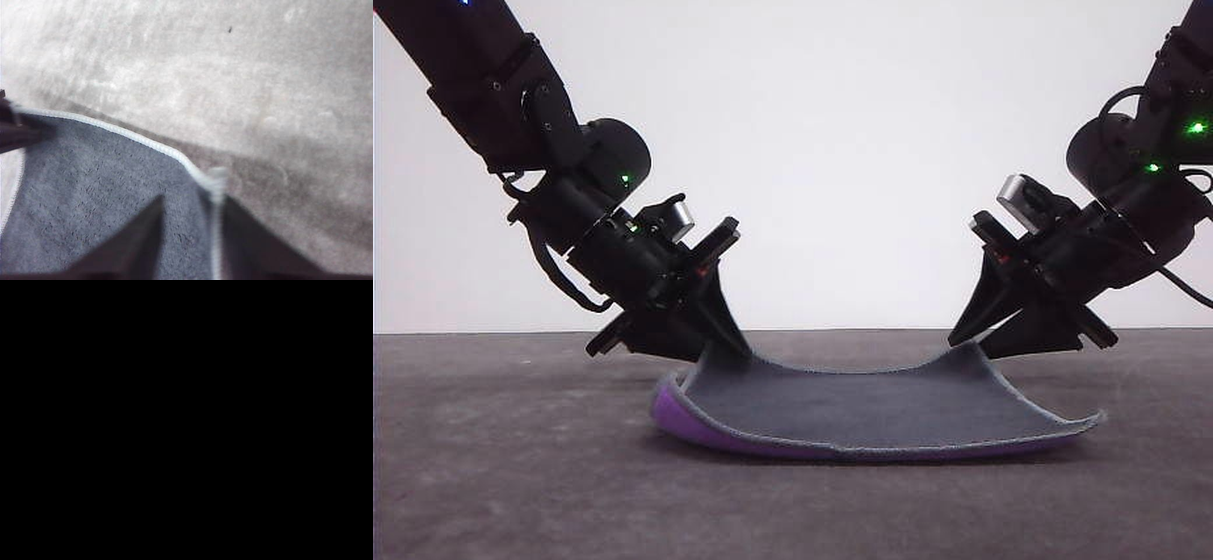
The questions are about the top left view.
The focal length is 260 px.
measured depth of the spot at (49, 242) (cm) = 22.6
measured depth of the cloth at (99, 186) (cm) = 20.9
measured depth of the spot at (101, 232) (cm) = 19.4
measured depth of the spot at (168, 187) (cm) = 16.8
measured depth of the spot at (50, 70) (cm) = 31.6
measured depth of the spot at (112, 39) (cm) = 25.4
